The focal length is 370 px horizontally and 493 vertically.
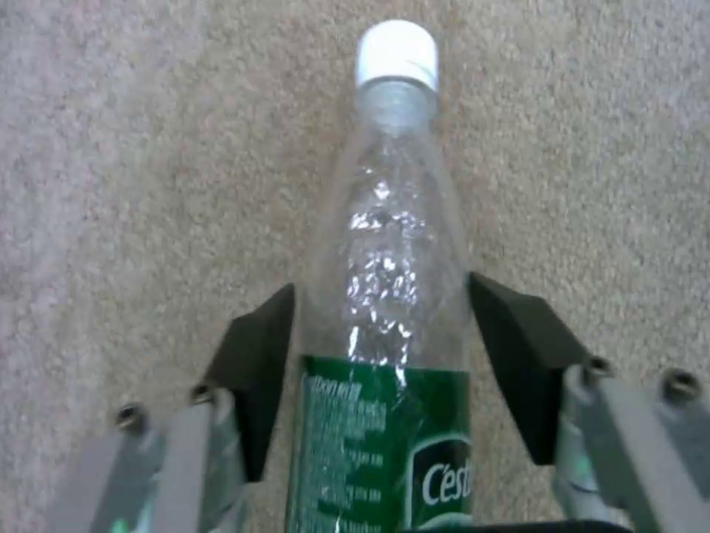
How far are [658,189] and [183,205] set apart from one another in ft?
0.708

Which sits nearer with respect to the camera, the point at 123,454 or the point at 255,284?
the point at 123,454

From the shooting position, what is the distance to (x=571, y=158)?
0.538 ft

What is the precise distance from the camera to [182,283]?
165 millimetres

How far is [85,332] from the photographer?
164mm

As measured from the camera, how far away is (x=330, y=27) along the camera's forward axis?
175 millimetres

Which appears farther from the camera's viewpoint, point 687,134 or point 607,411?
point 687,134

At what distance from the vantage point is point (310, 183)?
0.167 metres

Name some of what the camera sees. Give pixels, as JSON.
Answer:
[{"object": "bottle", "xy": [391, 296]}]

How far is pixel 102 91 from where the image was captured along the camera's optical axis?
17.6cm

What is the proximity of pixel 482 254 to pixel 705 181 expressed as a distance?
0.335 ft

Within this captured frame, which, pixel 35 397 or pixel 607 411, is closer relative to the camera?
pixel 607 411

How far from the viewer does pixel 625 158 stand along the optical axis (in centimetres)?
16.3

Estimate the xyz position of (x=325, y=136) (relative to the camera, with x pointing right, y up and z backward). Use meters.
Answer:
(-0.014, 0.044, -0.170)

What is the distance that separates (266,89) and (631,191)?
0.171 m

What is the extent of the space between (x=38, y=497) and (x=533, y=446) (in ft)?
0.653

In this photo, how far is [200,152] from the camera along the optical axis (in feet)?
0.562

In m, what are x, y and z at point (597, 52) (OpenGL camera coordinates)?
(0.114, 0.074, -0.169)
